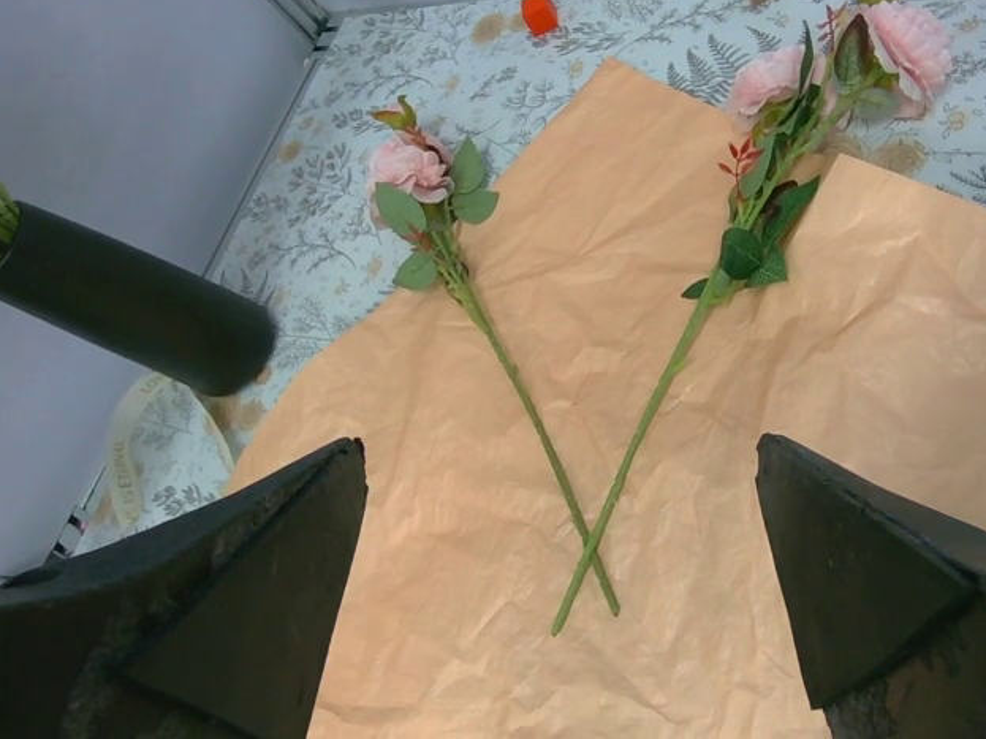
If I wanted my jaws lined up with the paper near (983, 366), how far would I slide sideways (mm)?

213 mm to the right

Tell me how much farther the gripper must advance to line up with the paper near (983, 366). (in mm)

139 mm

